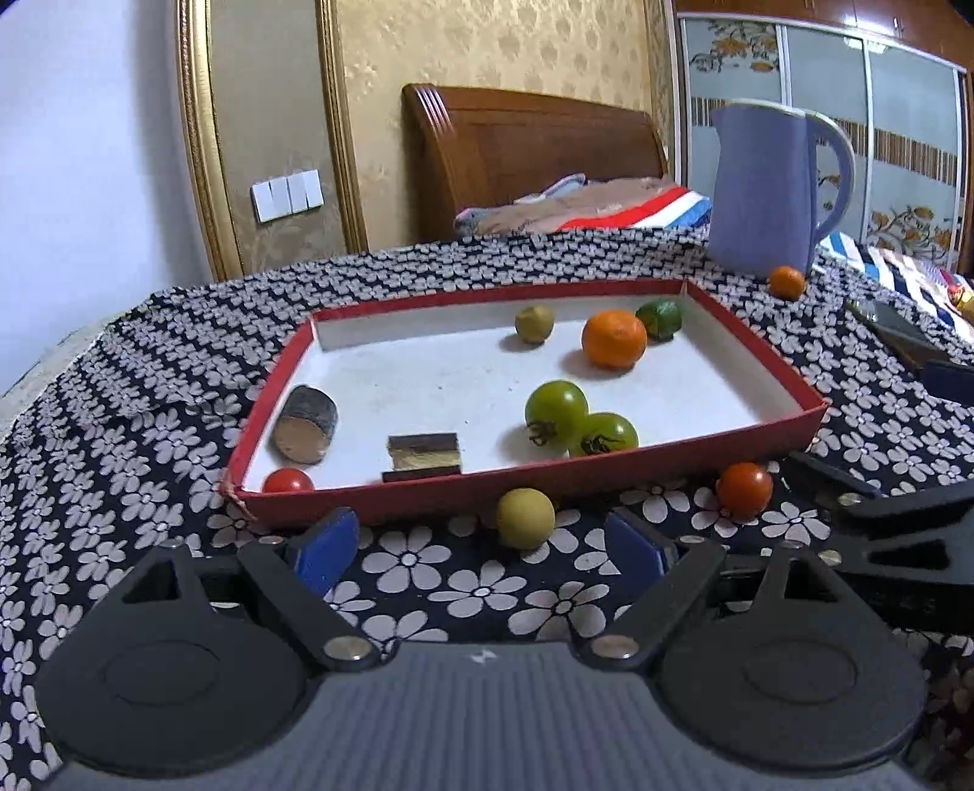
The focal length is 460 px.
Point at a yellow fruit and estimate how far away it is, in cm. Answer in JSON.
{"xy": [525, 519], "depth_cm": 18.3}
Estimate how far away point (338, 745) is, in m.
0.04
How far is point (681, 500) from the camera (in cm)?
20.9
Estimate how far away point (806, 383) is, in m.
0.22
